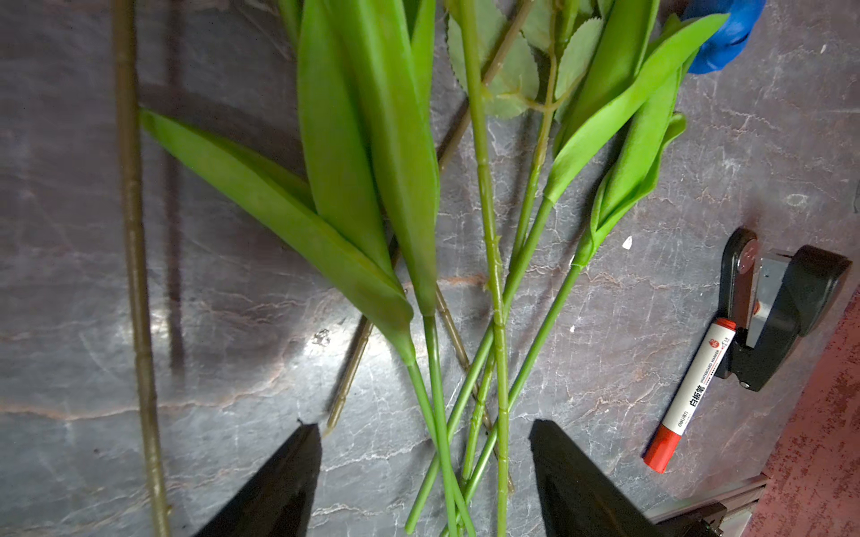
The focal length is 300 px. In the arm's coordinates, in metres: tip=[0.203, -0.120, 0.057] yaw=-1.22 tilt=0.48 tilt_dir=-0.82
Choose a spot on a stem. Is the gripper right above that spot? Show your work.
Stem: pixel (123, 40)
Spot straight below the gripper: (379, 355)
Error right in the picture ≈ -0.066 m
Error up in the picture ≈ 0.106 m
Picture right, in the arm's axes = (cos(yaw), sin(yaw)) = (cos(-1.22), sin(-1.22)) = (0.344, -0.939)
Picture up, in the arm's axes = (-sin(yaw), cos(yaw)) = (0.939, 0.344)
Move = error right * picture right + error up * picture up = -0.066 * (0.344, -0.939) + 0.106 * (0.939, 0.344) = (0.077, 0.098) m
Target = tip + move = (0.203, -0.120) + (0.077, 0.098) = (0.280, -0.022) m
Distance to move = sqrt(0.077^2 + 0.098^2) = 0.125 m
Lined up (within 0.02 m)? 0.125 >= 0.02, so no
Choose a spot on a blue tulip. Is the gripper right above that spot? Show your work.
Blue tulip: pixel (721, 49)
Spot straight below the gripper: (379, 355)
Error right in the picture ≈ 0.170 m
Error up in the picture ≈ 0.128 m
Picture right, in the arm's axes = (cos(yaw), sin(yaw)) = (cos(-1.22), sin(-1.22)) = (0.344, -0.939)
Picture up, in the arm's axes = (-sin(yaw), cos(yaw)) = (0.939, 0.344)
Move = error right * picture right + error up * picture up = 0.170 * (0.344, -0.939) + 0.128 * (0.939, 0.344) = (0.179, -0.116) m
Target = tip + move = (0.203, -0.120) + (0.179, -0.116) = (0.382, -0.236) m
Distance to move = sqrt(0.179^2 + (-0.116)^2) = 0.213 m
Lined up (within 0.02 m)? 0.213 >= 0.02, so no
